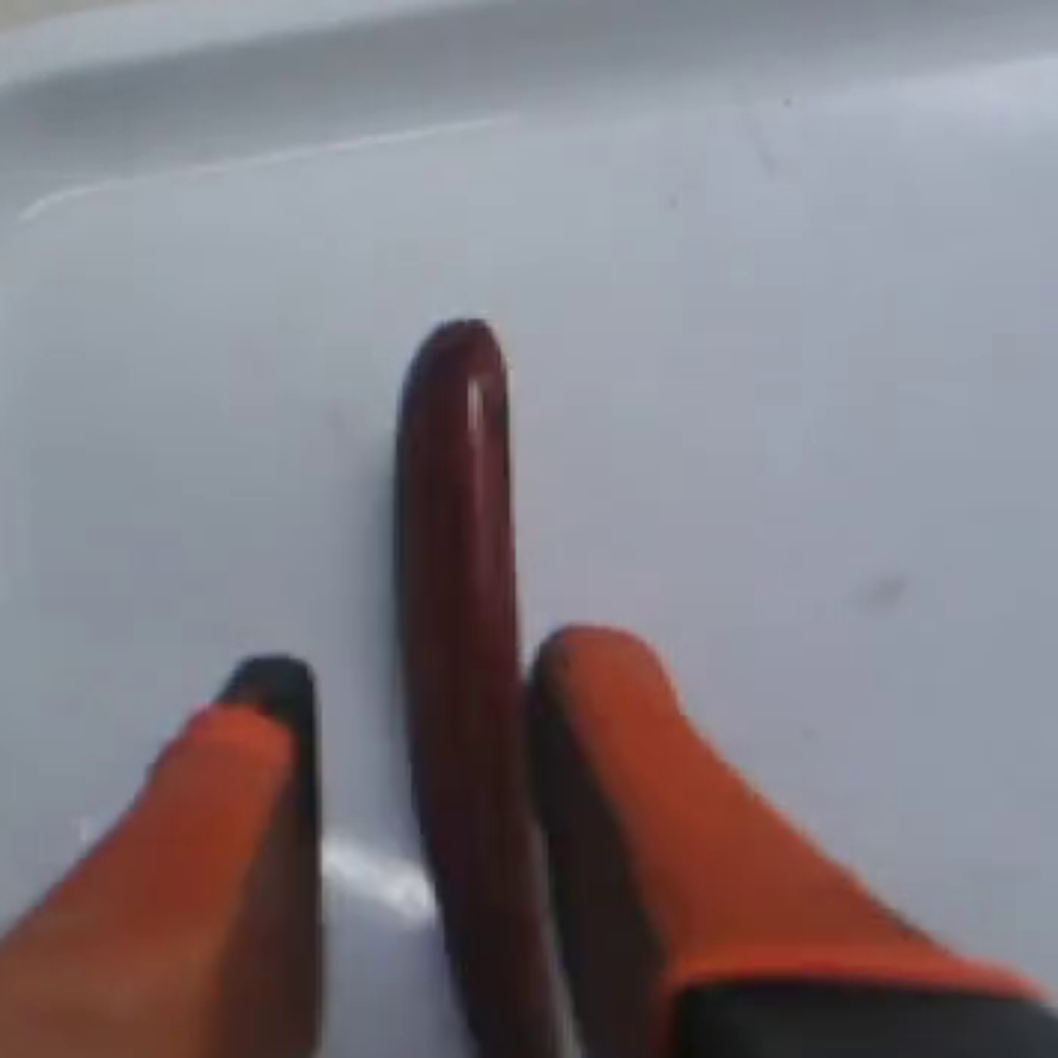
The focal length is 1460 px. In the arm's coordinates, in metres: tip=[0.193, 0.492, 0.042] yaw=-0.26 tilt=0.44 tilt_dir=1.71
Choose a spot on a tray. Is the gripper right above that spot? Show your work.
Tray: pixel (961, 308)
Where the gripper would land: (470, 726)
Offset right in the image ≈ 0.050 m
Offset up in the image ≈ 0.043 m
Image right, in the arm's axes = (cos(yaw), sin(yaw)) = (cos(-0.26), sin(-0.26)) = (0.966, -0.257)
Image up, in the arm's axes = (-sin(yaw), cos(yaw)) = (0.257, 0.966)
Move = offset right × image right + offset up × image up = 0.050 × (0.966, -0.257) + 0.043 × (0.257, 0.966) = (0.059, 0.029) m
Goal = tip + move = (0.193, 0.492) + (0.059, 0.029) = (0.252, 0.521) m
Distance to move = √(0.059² + 0.029²) = 0.066 m
Lined up (within 0.02 m)? 0.066 ≥ 0.02, so no
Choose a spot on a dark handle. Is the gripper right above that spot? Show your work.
Dark handle: pixel (457, 517)
Where the gripper would land: (470, 726)
Offset right in the image ≈ -0.001 m
Offset up in the image ≈ 0.020 m
Image right, in the arm's axes = (cos(yaw), sin(yaw)) = (cos(-0.26), sin(-0.26)) = (0.966, -0.257)
Image up, in the arm's axes = (-sin(yaw), cos(yaw)) = (0.257, 0.966)
Move = offset right × image right + offset up × image up = -0.001 × (0.966, -0.257) + 0.020 × (0.257, 0.966) = (0.004, 0.020) m
Goal = tip + move = (0.193, 0.492) + (0.004, 0.020) = (0.197, 0.512) m
Distance to move = √(0.004² + 0.020²) = 0.02040 m
Lined up (within 0.02 m)? 0.02040 ≥ 0.02, so no
